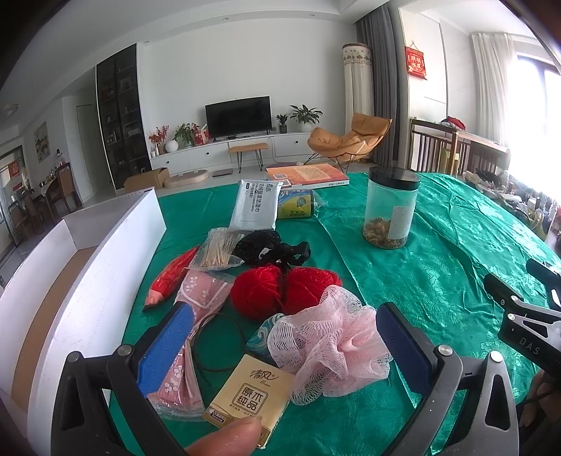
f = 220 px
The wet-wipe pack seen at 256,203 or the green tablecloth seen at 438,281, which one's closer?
The green tablecloth.
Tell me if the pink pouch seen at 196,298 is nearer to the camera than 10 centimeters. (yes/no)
No.
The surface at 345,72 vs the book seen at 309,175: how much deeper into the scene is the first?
About 157 centimeters.
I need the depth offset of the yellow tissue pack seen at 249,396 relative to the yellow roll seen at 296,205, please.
About -26 centimeters.
